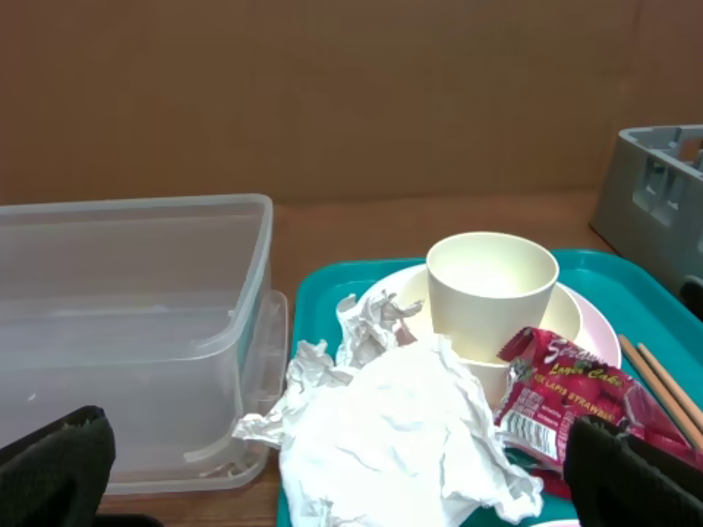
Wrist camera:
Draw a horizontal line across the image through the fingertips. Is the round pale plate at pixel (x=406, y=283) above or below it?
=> above
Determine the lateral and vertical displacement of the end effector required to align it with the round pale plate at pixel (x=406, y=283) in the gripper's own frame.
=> right by 5.5 centimeters, down by 12.0 centimeters
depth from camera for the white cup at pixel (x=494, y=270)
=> approximately 30.6 centimeters
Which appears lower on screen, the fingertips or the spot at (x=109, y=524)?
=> the spot at (x=109, y=524)
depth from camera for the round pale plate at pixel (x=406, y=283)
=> approximately 40.5 centimeters
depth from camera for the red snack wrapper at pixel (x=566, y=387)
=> approximately 25.8 centimeters
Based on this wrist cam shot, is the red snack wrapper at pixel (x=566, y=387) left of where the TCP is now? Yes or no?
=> no
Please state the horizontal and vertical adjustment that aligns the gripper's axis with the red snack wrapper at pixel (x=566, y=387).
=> right by 12.3 centimeters, down by 10.2 centimeters
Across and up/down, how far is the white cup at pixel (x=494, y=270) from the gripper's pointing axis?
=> right by 9.9 centimeters, down by 6.6 centimeters
